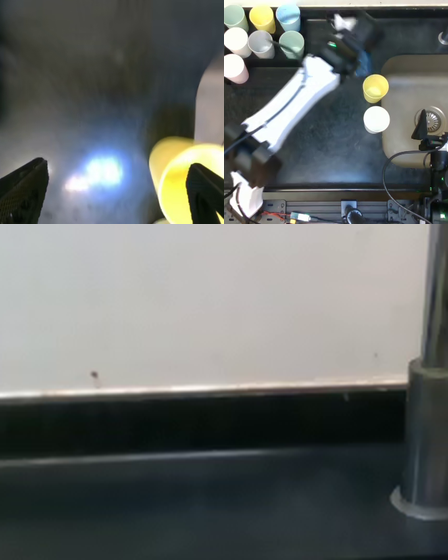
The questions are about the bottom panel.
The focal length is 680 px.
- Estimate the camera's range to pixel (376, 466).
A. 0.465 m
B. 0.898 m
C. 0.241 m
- A
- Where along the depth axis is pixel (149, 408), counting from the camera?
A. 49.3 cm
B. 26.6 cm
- A
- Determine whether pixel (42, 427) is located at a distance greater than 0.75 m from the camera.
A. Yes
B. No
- B
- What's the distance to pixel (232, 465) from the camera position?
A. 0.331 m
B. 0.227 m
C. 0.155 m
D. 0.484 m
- D
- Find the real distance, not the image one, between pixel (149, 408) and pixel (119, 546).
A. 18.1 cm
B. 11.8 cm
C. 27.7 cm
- B
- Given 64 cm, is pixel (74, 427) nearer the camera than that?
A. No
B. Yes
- B
